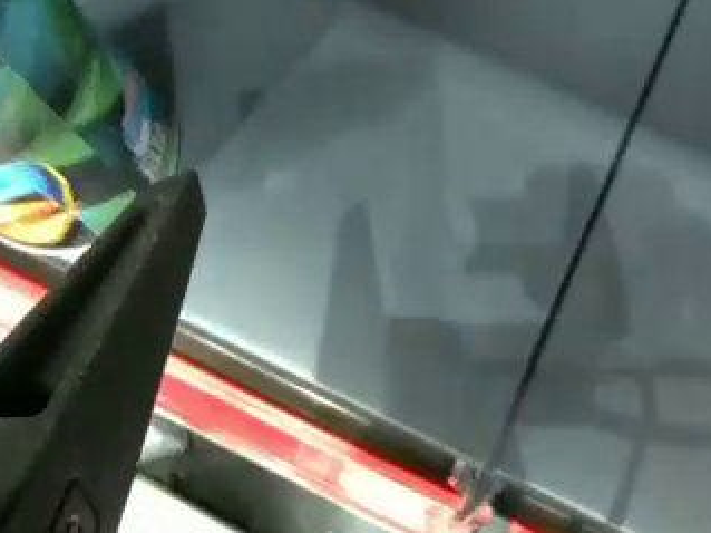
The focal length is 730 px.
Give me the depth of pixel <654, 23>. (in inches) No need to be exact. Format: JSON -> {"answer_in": 10}
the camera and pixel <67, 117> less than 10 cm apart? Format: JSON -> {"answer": false}
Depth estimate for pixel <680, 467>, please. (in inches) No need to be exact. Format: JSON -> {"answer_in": 8}
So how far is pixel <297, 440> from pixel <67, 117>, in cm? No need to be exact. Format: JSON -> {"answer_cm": 12}
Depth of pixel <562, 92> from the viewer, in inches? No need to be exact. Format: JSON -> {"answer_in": 10}
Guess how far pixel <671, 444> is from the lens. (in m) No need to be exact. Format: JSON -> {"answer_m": 0.22}
